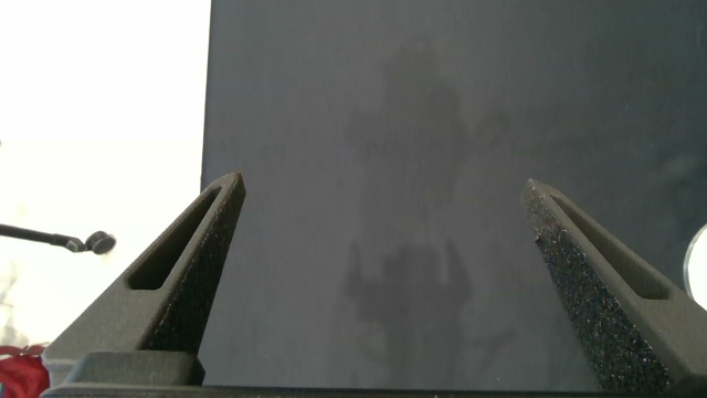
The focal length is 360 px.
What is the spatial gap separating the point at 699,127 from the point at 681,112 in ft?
0.076

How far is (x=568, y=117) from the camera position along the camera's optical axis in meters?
0.393

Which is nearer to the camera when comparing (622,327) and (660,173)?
(622,327)

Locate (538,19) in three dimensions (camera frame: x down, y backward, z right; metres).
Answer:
(-0.207, -0.410, 0.214)

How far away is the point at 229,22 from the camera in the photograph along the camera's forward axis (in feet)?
1.561

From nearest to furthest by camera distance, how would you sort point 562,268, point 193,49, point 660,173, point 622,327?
point 622,327, point 562,268, point 660,173, point 193,49

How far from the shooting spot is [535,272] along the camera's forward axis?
1.258 ft

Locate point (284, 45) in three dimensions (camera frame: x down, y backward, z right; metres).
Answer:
(-0.196, -0.458, -0.088)

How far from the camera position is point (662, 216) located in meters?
0.368

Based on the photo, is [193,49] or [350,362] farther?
[193,49]

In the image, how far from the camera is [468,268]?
0.396m

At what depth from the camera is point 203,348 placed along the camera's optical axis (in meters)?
0.439

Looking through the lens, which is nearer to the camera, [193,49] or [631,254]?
[631,254]

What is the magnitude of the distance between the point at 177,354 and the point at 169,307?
0.041 ft

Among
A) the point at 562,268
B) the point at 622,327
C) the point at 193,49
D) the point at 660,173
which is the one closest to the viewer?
the point at 622,327

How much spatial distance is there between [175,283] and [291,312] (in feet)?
1.209

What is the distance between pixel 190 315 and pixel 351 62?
0.410m

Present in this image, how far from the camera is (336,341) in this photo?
412 millimetres

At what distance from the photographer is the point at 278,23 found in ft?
1.518

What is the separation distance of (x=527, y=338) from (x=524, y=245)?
98 millimetres

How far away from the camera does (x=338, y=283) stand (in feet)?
1.374

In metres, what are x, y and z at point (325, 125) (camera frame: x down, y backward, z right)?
(-0.089, -0.439, -0.034)

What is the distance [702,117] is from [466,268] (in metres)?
0.288
